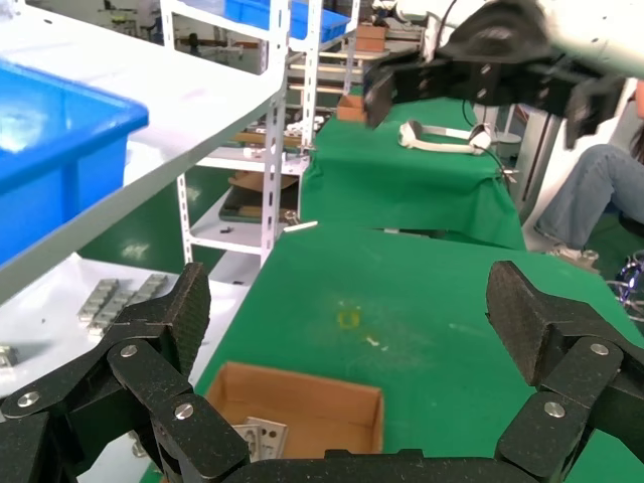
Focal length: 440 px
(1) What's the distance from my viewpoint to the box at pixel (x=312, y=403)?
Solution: approximately 19.1 in
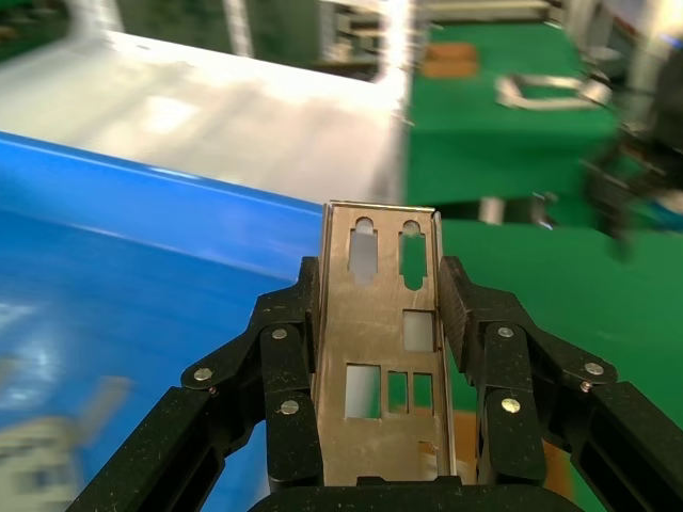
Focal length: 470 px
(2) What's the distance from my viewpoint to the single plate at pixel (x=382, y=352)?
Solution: approximately 5.9 in
